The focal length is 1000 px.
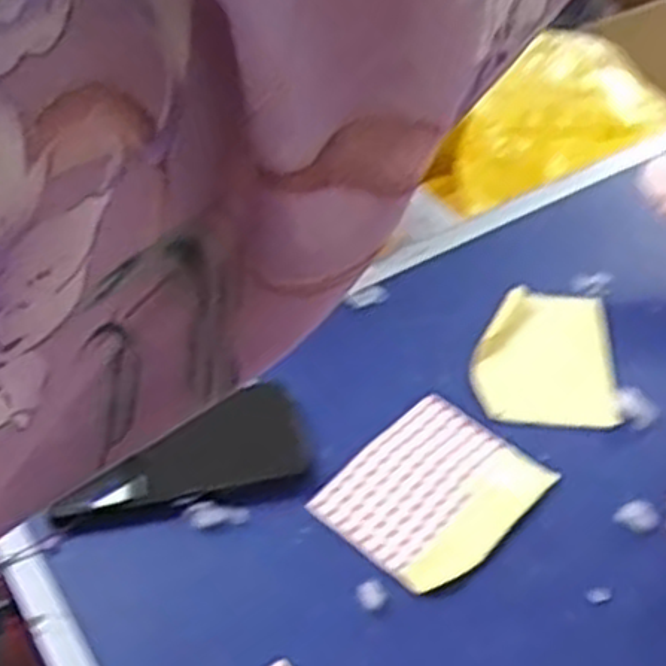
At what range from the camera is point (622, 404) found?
2.218ft

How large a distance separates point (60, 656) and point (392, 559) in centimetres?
19.3

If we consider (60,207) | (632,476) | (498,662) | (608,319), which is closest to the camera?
(60,207)

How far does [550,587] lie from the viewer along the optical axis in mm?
580

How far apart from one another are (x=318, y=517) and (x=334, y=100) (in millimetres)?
512

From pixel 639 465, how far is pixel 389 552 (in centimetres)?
17.2

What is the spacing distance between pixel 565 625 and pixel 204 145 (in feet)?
1.635

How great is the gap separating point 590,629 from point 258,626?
18.3cm

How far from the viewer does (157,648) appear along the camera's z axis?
54.7cm

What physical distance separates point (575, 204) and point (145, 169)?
28.67 inches

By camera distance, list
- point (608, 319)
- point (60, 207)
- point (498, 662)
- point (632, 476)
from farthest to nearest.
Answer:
point (608, 319) → point (632, 476) → point (498, 662) → point (60, 207)

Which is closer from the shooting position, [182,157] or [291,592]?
[182,157]

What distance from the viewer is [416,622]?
0.564 meters

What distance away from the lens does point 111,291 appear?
13.1 cm

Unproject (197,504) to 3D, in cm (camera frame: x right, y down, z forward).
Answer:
(-8.1, 10.2, 59.9)

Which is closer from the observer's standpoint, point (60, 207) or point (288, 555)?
point (60, 207)

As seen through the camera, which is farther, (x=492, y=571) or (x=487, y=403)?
(x=487, y=403)

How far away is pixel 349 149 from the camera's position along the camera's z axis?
123mm

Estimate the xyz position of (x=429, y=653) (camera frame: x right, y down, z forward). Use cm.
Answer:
(5.2, 17.2, 55.3)

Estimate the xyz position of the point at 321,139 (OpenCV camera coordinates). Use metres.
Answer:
(-0.001, -0.024, 0.120)

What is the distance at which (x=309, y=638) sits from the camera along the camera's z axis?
55.3 centimetres

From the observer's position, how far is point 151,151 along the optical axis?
0.400 feet

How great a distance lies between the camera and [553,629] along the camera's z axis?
1.857ft
